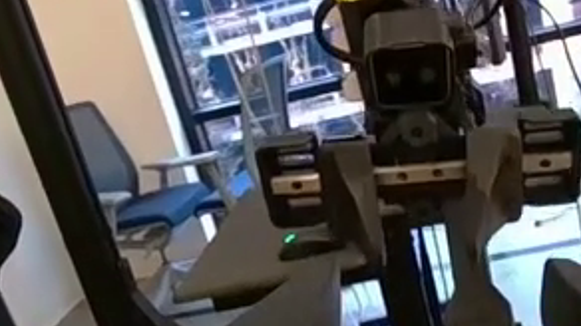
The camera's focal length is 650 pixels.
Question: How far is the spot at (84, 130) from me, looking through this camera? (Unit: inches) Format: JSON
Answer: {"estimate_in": 139.2}

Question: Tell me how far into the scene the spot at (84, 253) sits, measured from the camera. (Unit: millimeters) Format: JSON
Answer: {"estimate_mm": 662}

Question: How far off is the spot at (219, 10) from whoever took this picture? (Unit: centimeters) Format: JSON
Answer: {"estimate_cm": 366.8}

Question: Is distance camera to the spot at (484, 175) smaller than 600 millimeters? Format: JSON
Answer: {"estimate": true}

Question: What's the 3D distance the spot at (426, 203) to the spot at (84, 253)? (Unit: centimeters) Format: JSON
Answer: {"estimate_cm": 39.5}

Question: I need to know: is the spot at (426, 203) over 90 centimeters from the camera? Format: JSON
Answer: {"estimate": false}

